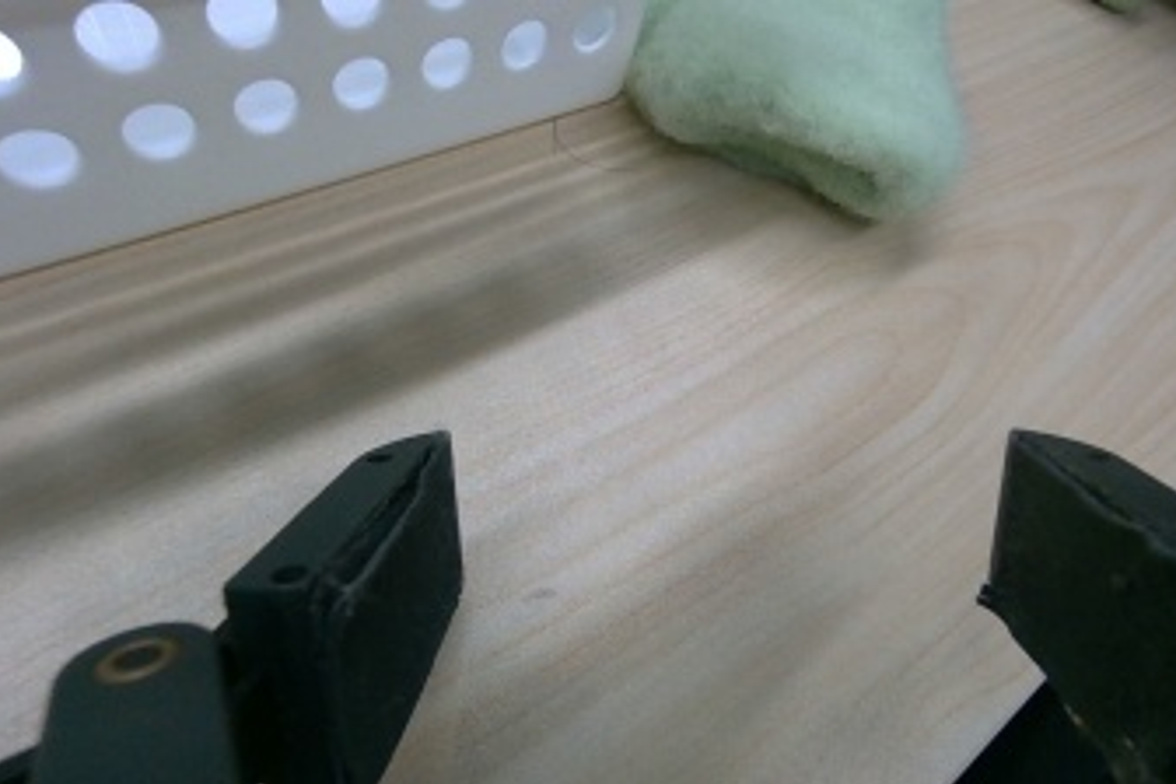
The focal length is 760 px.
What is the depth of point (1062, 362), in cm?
16.2
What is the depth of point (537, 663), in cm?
10.7
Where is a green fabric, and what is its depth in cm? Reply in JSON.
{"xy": [799, 85], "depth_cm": 14.1}
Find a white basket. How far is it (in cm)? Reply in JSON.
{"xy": [131, 117], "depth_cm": 10.3}
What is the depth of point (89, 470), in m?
0.103
